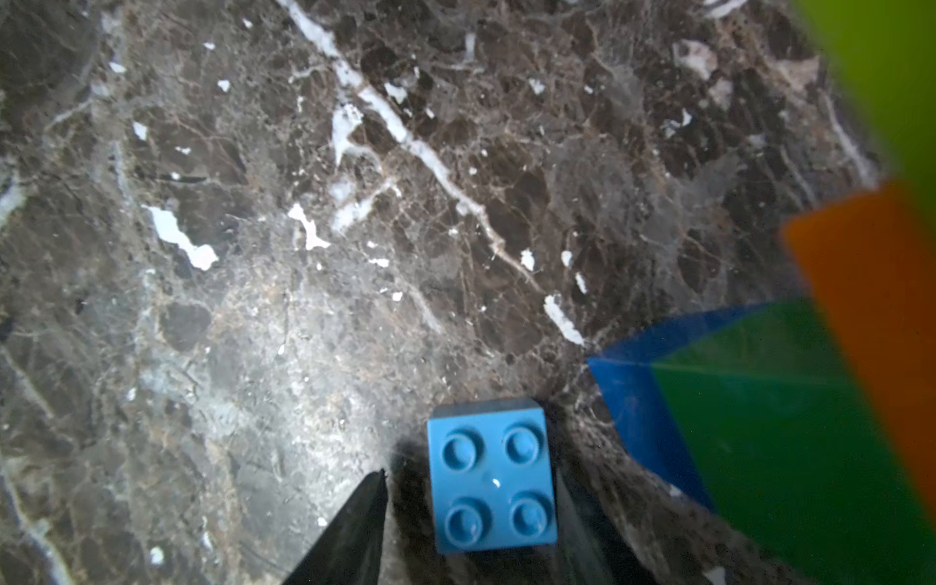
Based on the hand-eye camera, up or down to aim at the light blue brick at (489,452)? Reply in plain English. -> To line up on the light blue brick at (489,452), the camera view shows the gripper should go up.
